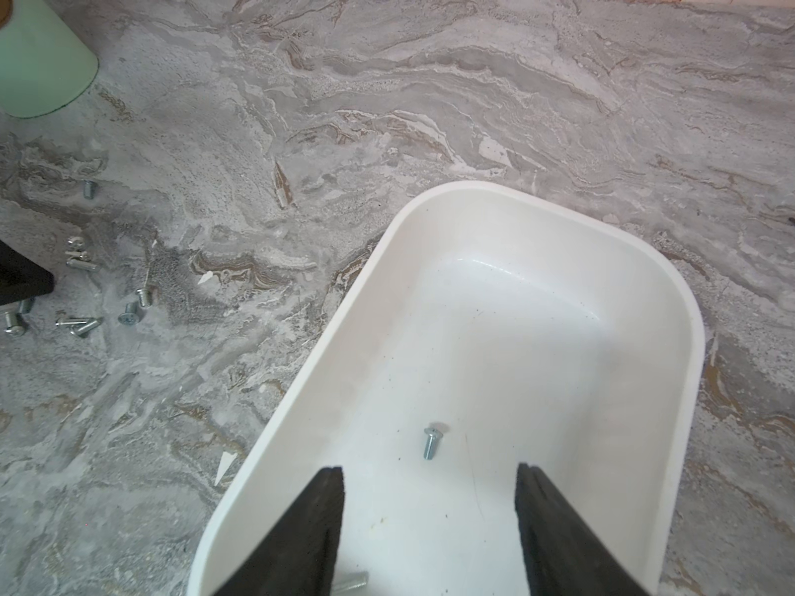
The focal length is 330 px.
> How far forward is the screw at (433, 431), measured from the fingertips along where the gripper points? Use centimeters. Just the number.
8.7
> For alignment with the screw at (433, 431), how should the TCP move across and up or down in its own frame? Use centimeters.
left: 0.1 / down: 7.6
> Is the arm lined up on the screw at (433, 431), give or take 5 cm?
No
